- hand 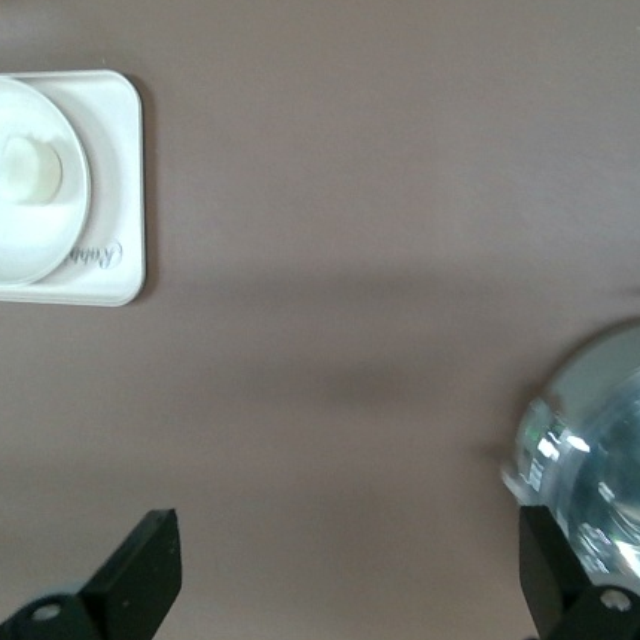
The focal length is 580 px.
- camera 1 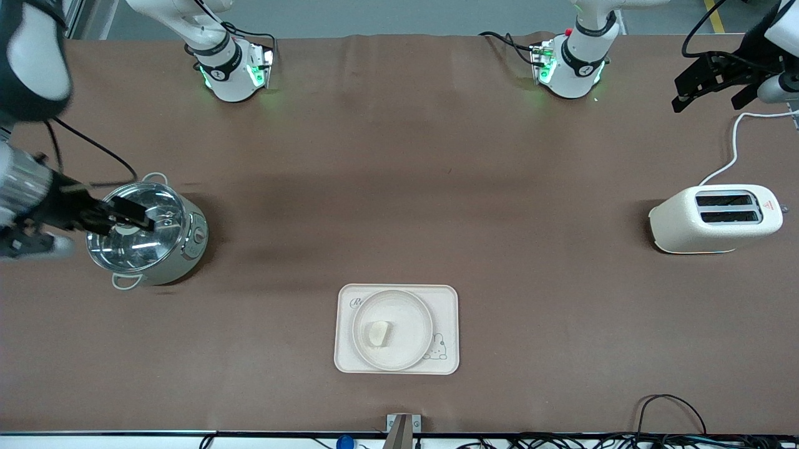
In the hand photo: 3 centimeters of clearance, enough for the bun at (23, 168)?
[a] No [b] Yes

a

